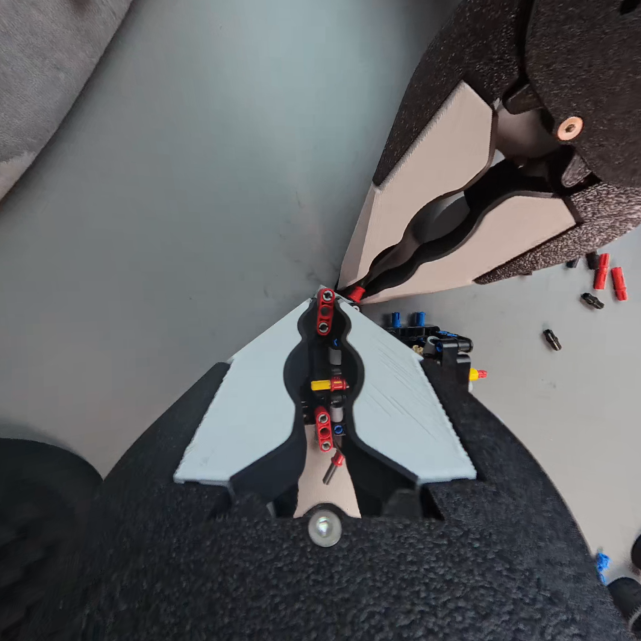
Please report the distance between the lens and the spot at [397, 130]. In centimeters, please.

I'd estimate 10.7 centimeters.

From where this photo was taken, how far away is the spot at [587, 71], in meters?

I'd say 0.080 meters.

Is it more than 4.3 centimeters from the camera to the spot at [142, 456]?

Yes

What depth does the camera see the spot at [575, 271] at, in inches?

About 7.9 inches.

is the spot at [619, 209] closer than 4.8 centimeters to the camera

No

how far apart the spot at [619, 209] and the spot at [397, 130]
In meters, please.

They're about 0.080 meters apart.

